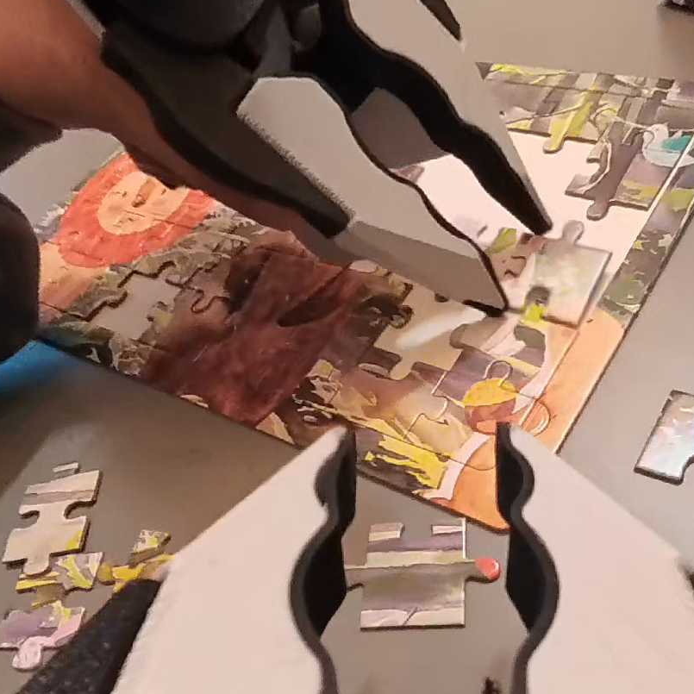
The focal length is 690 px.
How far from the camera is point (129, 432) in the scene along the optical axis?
278mm

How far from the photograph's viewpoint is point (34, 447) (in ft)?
0.951

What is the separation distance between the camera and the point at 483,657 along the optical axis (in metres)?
0.172

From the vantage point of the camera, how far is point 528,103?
332mm

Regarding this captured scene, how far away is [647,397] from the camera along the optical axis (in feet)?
0.694

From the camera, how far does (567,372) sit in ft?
0.745

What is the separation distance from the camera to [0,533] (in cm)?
26.4
